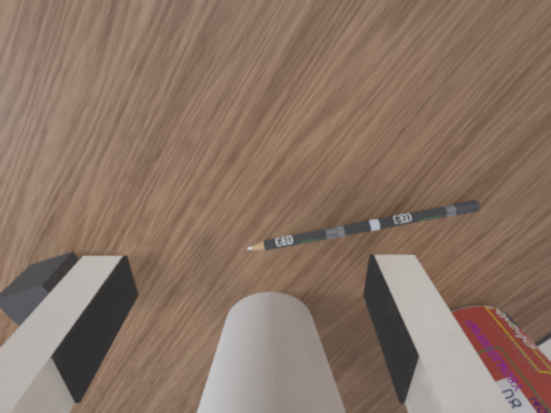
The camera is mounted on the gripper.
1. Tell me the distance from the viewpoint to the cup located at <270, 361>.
0.162m
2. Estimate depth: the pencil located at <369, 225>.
0.189m
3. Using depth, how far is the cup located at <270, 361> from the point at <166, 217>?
0.100m
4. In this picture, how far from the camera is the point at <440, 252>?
0.207m
